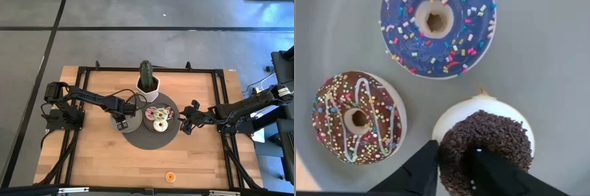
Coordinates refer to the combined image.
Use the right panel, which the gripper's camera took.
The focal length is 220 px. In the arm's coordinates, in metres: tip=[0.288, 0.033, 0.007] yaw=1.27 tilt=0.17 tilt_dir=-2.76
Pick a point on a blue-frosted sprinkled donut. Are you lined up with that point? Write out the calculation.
Blue-frosted sprinkled donut: at (438, 30)
Where the gripper would land: (447, 150)
Offset right in the image ~ -0.005 m
Offset up in the image ~ 0.056 m
Image right, in the arm's axes = (cos(yaw), sin(yaw)) = (cos(1.27), sin(1.27)) = (0.296, 0.955)
Image up, in the arm's axes = (-sin(yaw), cos(yaw)) = (-0.955, 0.296)
Move = offset right * image right + offset up * image up = -0.005 * (0.296, 0.955) + 0.056 * (-0.955, 0.296) = (-0.055, 0.012) m
Goal = tip + move = (0.288, 0.033) + (-0.055, 0.012) = (0.233, 0.045) m
Distance to move = sqrt((-0.055)**2 + 0.012**2) = 0.056 m
Lined up (within 0.02 m)? 0.056 >= 0.02, so no
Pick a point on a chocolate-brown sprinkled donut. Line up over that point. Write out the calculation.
Chocolate-brown sprinkled donut: at (359, 117)
Where the gripper would land: (447, 150)
Offset right in the image ~ -0.044 m
Offset up in the image ~ 0.017 m
Image right, in the arm's axes = (cos(yaw), sin(yaw)) = (cos(1.27), sin(1.27)) = (0.296, 0.955)
Image up, in the arm's axes = (-sin(yaw), cos(yaw)) = (-0.955, 0.296)
Move = offset right * image right + offset up * image up = -0.044 * (0.296, 0.955) + 0.017 * (-0.955, 0.296) = (-0.029, -0.037) m
Goal = tip + move = (0.288, 0.033) + (-0.029, -0.037) = (0.259, -0.004) m
Distance to move = sqrt((-0.029)**2 + (-0.037)**2) = 0.047 m
Lined up before moving (within 0.02 m)? 0.047 >= 0.02, so no
